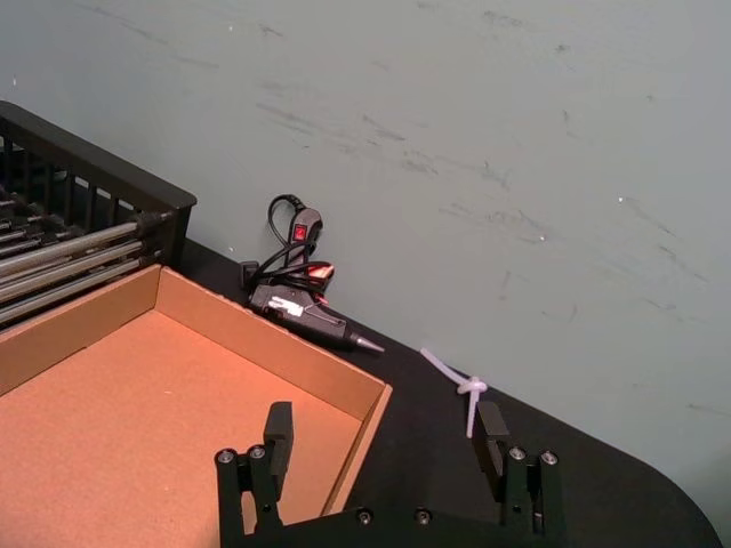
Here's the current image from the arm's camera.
the glue gun located at column 302, row 304 further than 65cm from cam
(A) Yes
(B) No
B
Would pixel column 223, row 482 be more than 9.7cm from the camera in this shot?
(A) No
(B) Yes
B
When you look at this photo, can you tell me which of the two, pixel column 358, row 505 or pixel column 404, row 277, is positioned farther away from the camera that took it?
(A) pixel column 358, row 505
(B) pixel column 404, row 277
B
Determine whether pixel column 255, row 388 is located at a distance greater than 60cm from the camera.
(A) No
(B) Yes
A
depth from camera for pixel column 418, row 121
(A) 35.7cm
(B) 18.3cm
A
Which one's further back, pixel column 647, row 341 or pixel column 126, row 489?
(A) pixel column 647, row 341
(B) pixel column 126, row 489
A
Pixel column 404, row 277 and the glue gun located at column 302, row 304: distance?
(A) 9.5cm
(B) 4.8cm
A
Give an estimate of the distance between pixel column 358, row 505 and pixel column 126, row 489.
(A) 13.0cm
(B) 23.2cm
A
